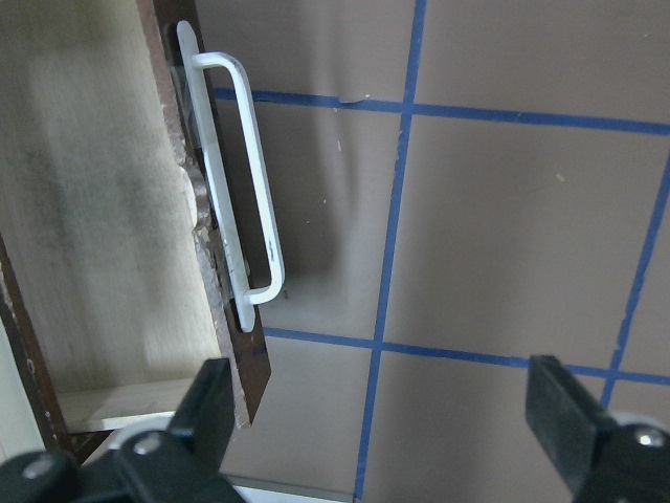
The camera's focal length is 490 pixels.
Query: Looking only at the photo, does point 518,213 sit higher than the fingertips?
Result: Yes.
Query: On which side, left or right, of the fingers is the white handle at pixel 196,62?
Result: Left.
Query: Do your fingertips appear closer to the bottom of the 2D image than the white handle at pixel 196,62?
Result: Yes.
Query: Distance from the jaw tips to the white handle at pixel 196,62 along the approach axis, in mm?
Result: Around 168 mm.
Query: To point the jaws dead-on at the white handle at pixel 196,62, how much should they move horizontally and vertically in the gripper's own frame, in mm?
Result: Left by 106 mm, up by 122 mm.
